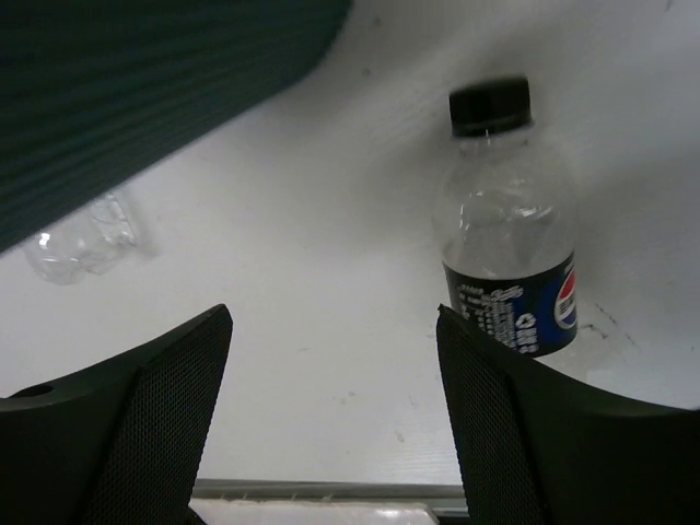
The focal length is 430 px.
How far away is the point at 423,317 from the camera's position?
270 millimetres

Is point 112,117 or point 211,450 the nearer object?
point 112,117

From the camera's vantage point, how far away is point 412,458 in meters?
0.351

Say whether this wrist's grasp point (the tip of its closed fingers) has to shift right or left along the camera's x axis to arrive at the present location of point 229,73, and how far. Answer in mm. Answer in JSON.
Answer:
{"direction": "left", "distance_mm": 32}

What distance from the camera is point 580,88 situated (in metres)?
0.175

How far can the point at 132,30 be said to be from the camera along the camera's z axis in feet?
0.279

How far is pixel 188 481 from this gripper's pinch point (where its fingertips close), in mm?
65

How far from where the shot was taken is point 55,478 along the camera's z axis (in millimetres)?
63

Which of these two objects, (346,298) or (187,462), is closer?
(187,462)

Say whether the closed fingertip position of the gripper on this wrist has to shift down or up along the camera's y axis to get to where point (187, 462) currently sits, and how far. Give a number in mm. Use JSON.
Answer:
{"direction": "down", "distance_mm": 35}

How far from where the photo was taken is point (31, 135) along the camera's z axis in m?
0.078

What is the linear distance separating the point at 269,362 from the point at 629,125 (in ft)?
0.970

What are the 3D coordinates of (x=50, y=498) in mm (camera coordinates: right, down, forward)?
(-46, 35, 65)

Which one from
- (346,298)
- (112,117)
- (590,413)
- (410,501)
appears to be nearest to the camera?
(590,413)

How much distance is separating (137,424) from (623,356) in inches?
9.38

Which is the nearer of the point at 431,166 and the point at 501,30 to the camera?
the point at 501,30

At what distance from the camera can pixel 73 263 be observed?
333 mm

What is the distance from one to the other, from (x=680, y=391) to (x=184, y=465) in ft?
0.814

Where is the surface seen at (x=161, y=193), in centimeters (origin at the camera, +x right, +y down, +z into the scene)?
(-13.6, -5.5, 30.8)

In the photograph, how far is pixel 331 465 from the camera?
407 millimetres

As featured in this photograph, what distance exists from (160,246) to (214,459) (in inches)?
11.75

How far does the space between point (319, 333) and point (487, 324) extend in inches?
6.28

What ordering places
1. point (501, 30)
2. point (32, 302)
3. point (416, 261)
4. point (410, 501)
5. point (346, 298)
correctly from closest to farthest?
point (501, 30)
point (416, 261)
point (346, 298)
point (410, 501)
point (32, 302)

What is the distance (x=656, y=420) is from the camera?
1.70 inches

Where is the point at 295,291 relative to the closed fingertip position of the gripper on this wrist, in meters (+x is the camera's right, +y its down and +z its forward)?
(-0.032, -0.001, 0.154)

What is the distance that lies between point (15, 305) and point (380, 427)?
469 millimetres

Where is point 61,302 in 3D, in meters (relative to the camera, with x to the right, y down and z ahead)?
(-0.312, 0.036, 0.459)
